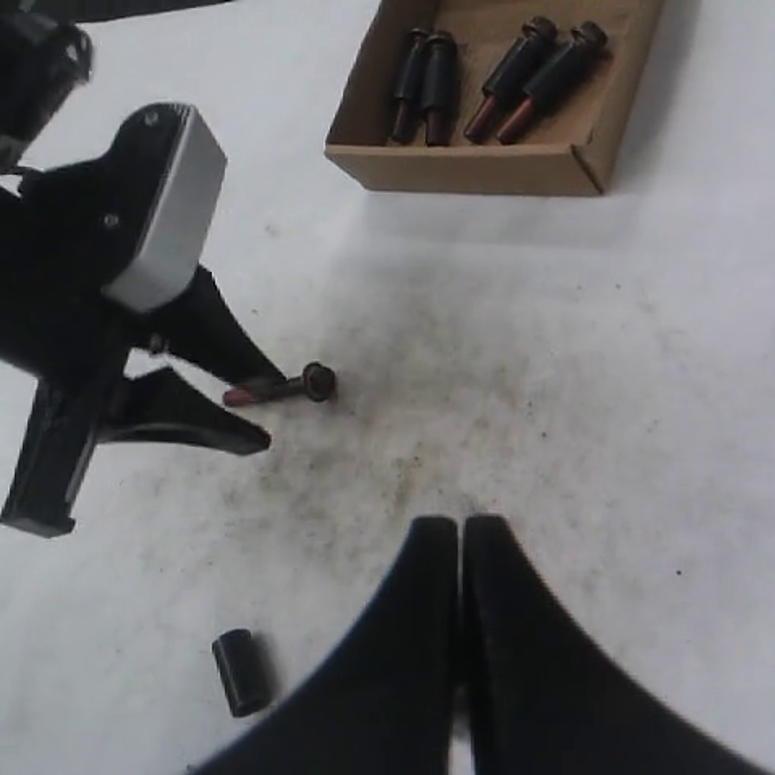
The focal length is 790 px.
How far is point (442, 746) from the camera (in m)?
0.06
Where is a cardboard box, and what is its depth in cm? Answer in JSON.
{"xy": [474, 167], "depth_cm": 38.9}
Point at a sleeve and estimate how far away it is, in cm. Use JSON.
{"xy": [240, 670], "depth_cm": 35.7}
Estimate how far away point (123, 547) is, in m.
0.44
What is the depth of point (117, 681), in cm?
40.5
